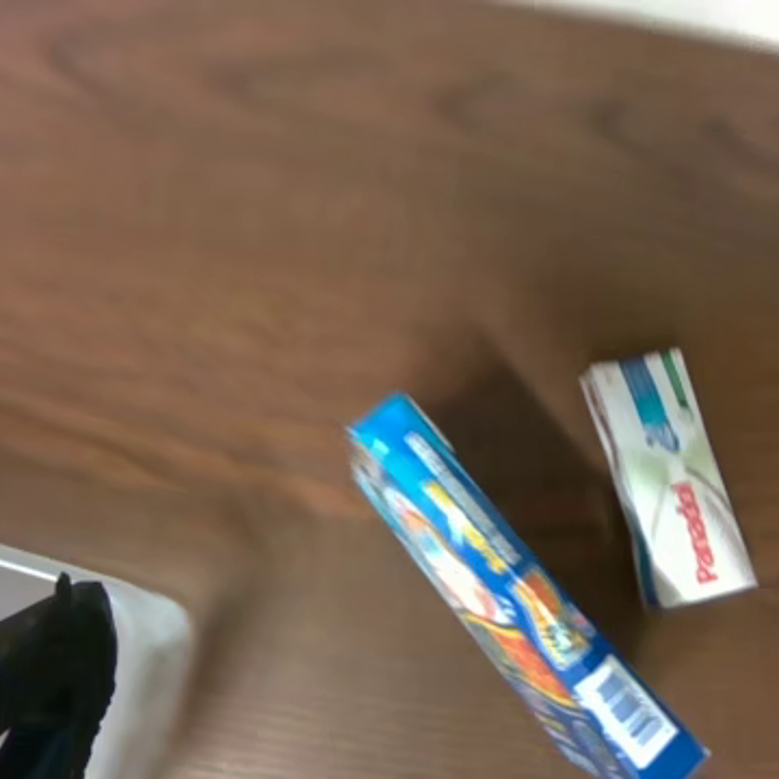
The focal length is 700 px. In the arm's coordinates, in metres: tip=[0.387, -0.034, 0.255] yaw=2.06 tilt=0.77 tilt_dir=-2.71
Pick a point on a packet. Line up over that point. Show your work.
Packet: pixel (611, 725)
Spot straight below the gripper: (431, 636)
Error right in the image ~ 0.060 m
Error up in the image ~ -0.028 m
Image right, in the arm's axes = (cos(yaw), sin(yaw)) = (cos(2.06), sin(2.06)) = (-0.470, 0.883)
Image up, in the arm's axes = (-sin(yaw), cos(yaw)) = (-0.883, -0.470)
Move = error right * image right + error up * image up = 0.060 * (-0.470, 0.883) + (-0.028) * (-0.883, -0.470) = (-0.003, 0.066) m
Target = tip + move = (0.387, -0.034) + (-0.003, 0.066) = (0.384, 0.032) m
Distance to move = sqrt((-0.003)**2 + 0.066**2) = 0.066 m
Lined up already (within 0.02 m)? 0.066 >= 0.02, so no
